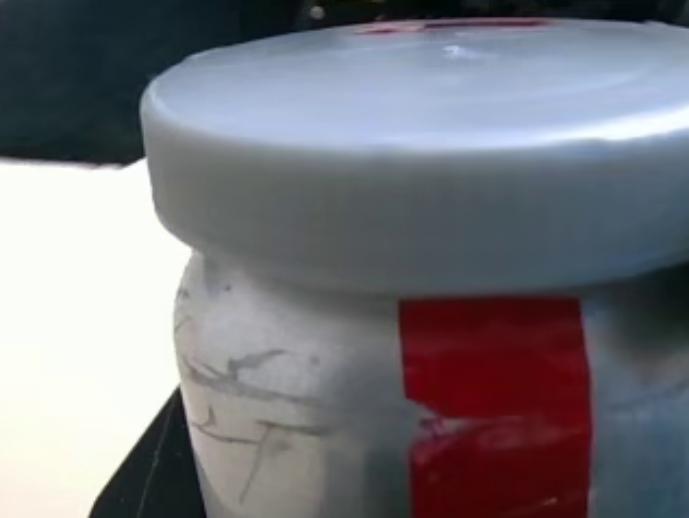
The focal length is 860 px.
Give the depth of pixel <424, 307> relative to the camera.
7.2 centimetres.

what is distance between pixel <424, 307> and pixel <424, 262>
0.5 centimetres.

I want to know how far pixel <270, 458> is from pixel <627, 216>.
3.9 centimetres.

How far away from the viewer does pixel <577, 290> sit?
7.1 centimetres.

